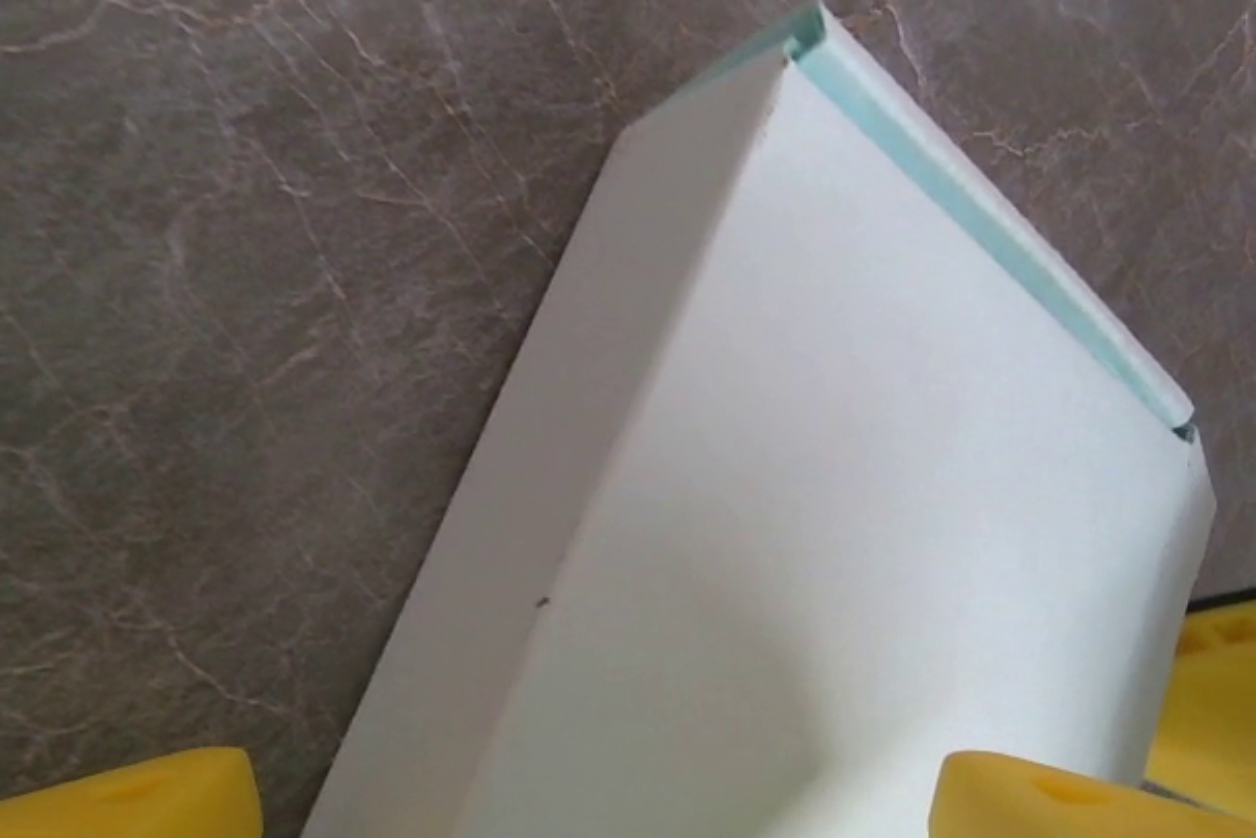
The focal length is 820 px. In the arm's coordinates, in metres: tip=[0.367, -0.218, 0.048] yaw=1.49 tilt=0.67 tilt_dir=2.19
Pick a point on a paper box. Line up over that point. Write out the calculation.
Paper box: pixel (801, 567)
Going straight down, the gripper lands at: (593, 787)
Offset right in the picture ~ 0.024 m
Offset up in the picture ~ 0.024 m
Picture right, in the arm's axes = (cos(yaw), sin(yaw)) = (cos(1.49), sin(1.49)) = (0.081, 0.997)
Picture up, in the arm's axes = (-sin(yaw), cos(yaw)) = (-0.997, 0.081)
Move = offset right * picture right + offset up * picture up = 0.024 * (0.081, 0.997) + 0.024 * (-0.997, 0.081) = (-0.022, 0.026) m
Target = tip + move = (0.367, -0.218) + (-0.022, 0.026) = (0.345, -0.192) m
Distance to move = sqrt((-0.022)**2 + 0.026**2) = 0.034 m
Lined up already (within 0.02 m)? 0.034 >= 0.02, so no
